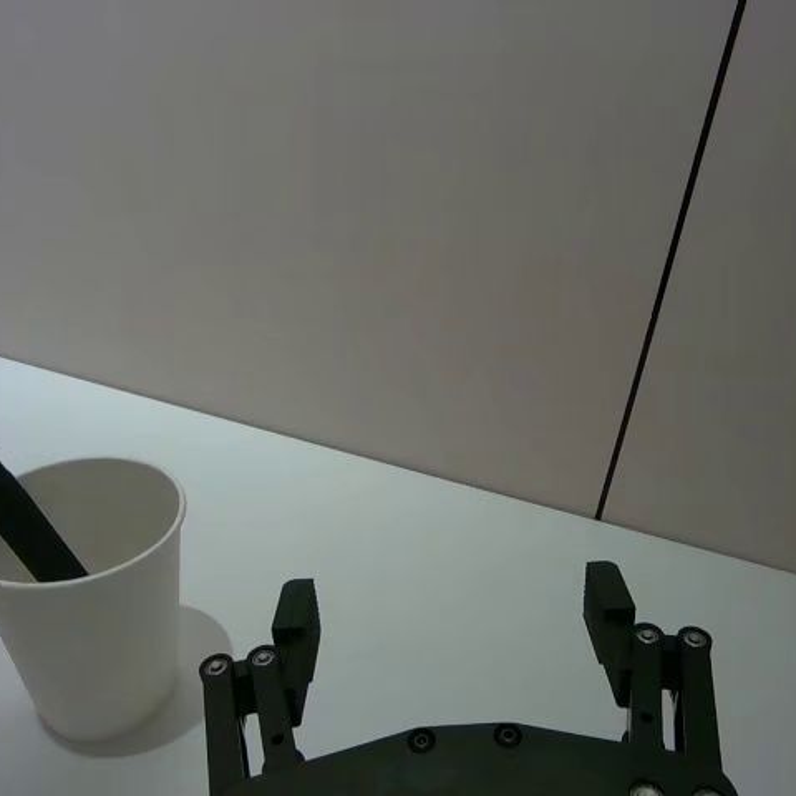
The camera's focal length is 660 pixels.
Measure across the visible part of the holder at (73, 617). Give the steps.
True size ≈ 12.8 cm
Edges: (36, 470), (166, 699)
Size in pixels = √((166 - 36)² + (699 - 470)²) = 263 px
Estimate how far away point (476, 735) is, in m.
0.115
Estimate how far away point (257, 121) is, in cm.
44.1
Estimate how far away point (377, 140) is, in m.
0.422
